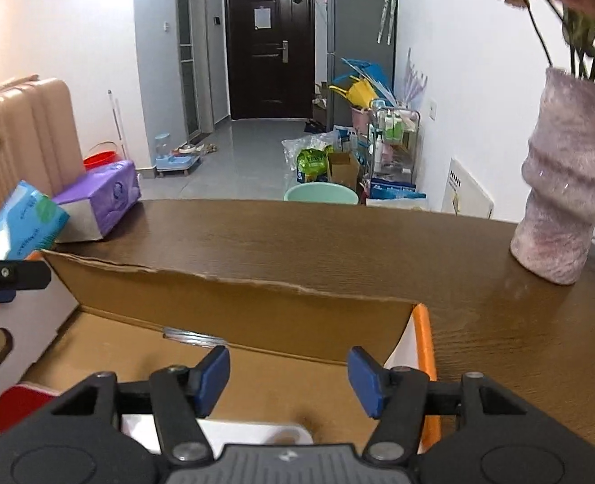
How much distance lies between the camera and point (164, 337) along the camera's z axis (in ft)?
0.83

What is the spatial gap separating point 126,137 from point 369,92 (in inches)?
76.22

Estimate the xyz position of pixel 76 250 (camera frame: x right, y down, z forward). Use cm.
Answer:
(-29.3, 0.4, 37.4)

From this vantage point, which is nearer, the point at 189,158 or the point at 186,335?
the point at 186,335

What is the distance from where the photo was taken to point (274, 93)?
166.36 inches

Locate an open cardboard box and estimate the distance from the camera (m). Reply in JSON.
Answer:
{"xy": [243, 309], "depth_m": 0.231}

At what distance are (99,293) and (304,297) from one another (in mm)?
182

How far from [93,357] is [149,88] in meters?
2.75

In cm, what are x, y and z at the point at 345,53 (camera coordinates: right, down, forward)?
(39.1, -153.5, 239.4)

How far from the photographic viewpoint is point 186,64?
3.09 metres

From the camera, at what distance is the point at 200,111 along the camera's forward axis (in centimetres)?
364.3

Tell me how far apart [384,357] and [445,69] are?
4.910 ft

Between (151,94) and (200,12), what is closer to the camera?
(151,94)

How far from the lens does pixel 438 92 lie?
4.569ft

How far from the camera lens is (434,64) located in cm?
140.6

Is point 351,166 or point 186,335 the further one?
point 351,166

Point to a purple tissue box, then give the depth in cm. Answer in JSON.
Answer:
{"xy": [105, 199], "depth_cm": 38.9}

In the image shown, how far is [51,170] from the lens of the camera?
382mm

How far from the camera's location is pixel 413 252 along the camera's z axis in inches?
14.31

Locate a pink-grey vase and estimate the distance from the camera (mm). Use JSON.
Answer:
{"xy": [571, 192], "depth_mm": 256}
